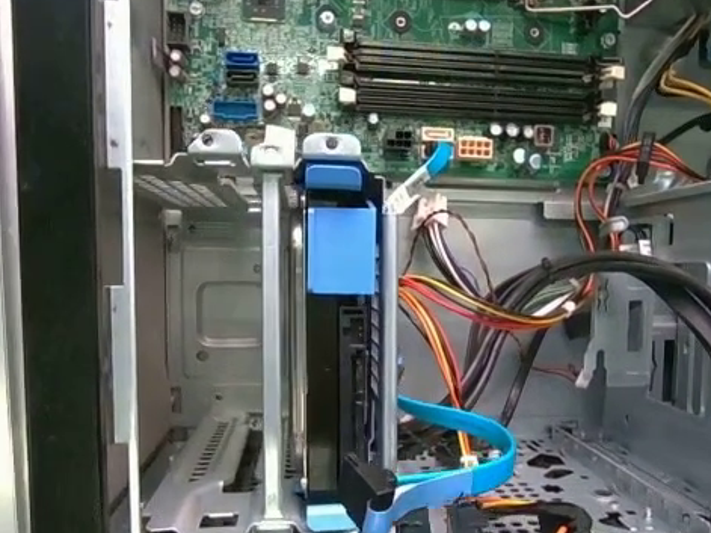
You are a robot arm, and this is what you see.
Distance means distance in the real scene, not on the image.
Q1. Distance from the spot at pixel [696, 526] to the spot at pixel [301, 47]?
A1. ~29.1 centimetres.

Q2. Depth reading at the spot at pixel [696, 526]?
A2. ~20.8 centimetres.

Q3. Tell me the distance from the camera to the spot at pixel [180, 302].
A3. ~33.8 centimetres.

Q4. how far away is the spot at pixel [301, 47] from the camera in this shot
A4. ~32.9 centimetres.

Q5. So is the spot at pixel [277, 308] further from the camera than 29 centimetres, would you say? Return a boolean.
A5. False

